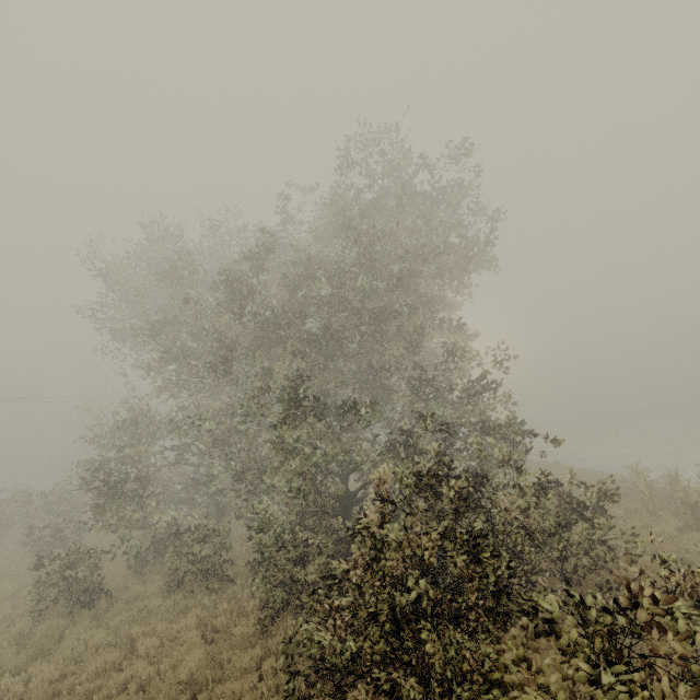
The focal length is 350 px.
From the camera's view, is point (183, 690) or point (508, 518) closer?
point (508, 518)

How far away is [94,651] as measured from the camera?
952 centimetres

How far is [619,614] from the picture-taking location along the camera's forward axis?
4.27 meters

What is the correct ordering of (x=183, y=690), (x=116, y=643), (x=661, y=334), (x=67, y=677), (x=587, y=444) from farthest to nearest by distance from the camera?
(x=661, y=334) > (x=587, y=444) > (x=116, y=643) > (x=67, y=677) > (x=183, y=690)

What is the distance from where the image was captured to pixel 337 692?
549 centimetres

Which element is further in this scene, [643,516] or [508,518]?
[643,516]

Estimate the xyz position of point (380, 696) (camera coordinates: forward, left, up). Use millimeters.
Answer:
(4418, -380, -4370)

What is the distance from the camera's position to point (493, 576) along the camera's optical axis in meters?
4.50

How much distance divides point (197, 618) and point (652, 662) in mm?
11228

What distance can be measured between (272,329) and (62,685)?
10107 mm

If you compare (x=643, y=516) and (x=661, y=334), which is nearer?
(x=643, y=516)

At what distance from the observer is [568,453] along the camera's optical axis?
1325 inches

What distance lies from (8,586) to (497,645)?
66.2 feet

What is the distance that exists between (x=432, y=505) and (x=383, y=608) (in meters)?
2.80

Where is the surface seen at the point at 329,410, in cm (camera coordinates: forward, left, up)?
(1305, 75, -226)

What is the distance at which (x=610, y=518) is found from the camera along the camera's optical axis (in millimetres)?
9336

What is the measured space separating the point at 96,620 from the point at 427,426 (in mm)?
13327

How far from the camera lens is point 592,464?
27375 mm

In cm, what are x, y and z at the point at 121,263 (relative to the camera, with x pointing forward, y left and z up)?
(1831, 1193, 455)

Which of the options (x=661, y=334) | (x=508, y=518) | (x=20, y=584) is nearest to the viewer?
(x=508, y=518)

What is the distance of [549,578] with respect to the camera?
33.5 feet

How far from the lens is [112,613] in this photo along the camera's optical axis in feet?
38.5
